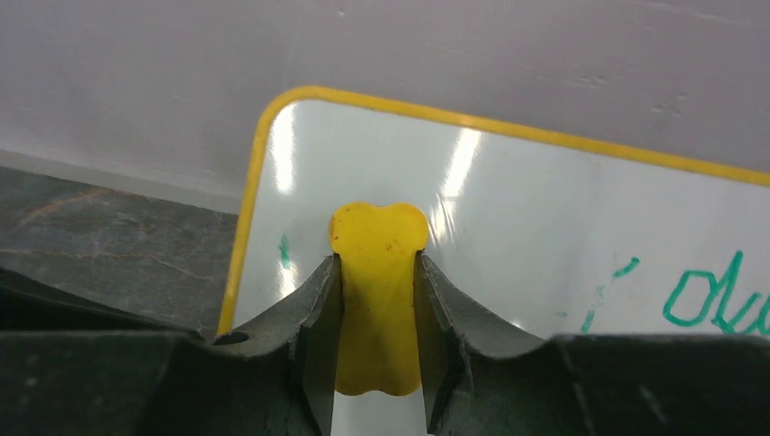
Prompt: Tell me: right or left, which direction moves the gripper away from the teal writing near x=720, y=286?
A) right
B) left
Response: B

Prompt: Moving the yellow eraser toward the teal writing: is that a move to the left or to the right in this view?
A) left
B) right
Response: B

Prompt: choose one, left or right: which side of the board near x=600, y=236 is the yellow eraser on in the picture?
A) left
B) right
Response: A

